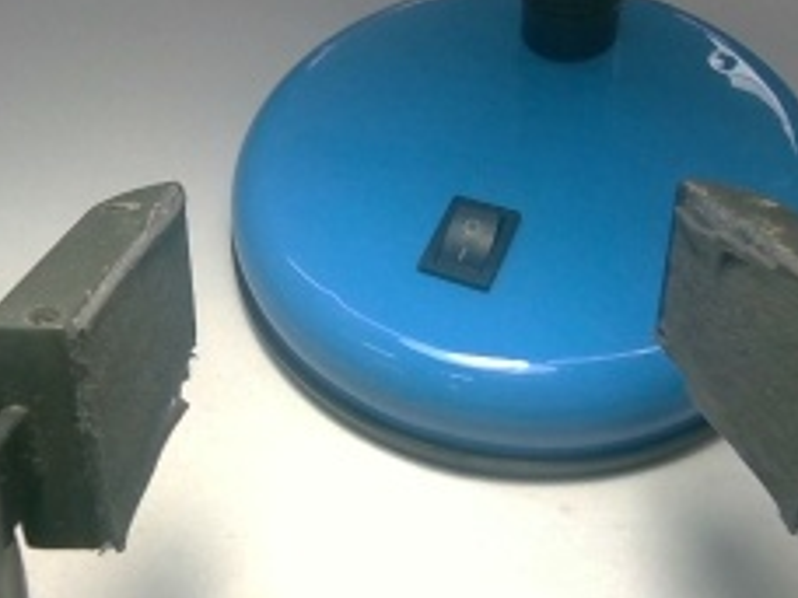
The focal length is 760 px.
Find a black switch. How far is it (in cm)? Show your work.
Pixel: (467, 243)
Endpoints: (440, 229), (501, 255)
Apparent size = sqrt((501 - 440)^2 + (255 - 229)^2) = 66 px
True size: about 1.4 cm
Distance = focal length * true size / apparent size = 760 * 1.4 / 66 = 16.1 cm
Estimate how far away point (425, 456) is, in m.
0.16
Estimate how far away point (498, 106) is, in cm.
18.4
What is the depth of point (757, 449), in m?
0.09
